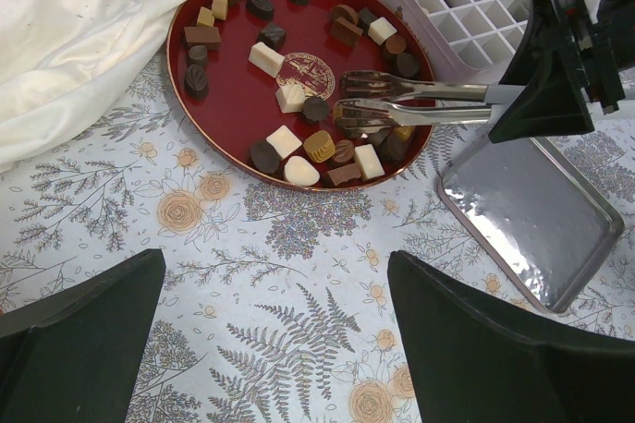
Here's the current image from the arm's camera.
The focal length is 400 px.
find the forward offset of the red plate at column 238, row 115 from the fingertips along the approach axis
(Unit: inches) A rough figure will do. Don't use digits. Ten inches.
Operator check: the silver metal tray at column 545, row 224 left or right of TCP? Right.
what's the side-to-side gap from the fingers to the chocolate at column 259, row 6
(Unit: inches) A rough figure will do. Don't use digits. Left: one inch.
How much approach distance remains between the fingertips and the chocolate at column 259, row 6? (Unit: inches) A rough figure will do. Don't use digits. Fifteen inches.
Operator question: is the red plate to the gripper's left in this view? Yes.
How far does the camera sit from the silver metal tray? (Unit: inches) A rough figure will do. Don't use digits. Eighteen inches.
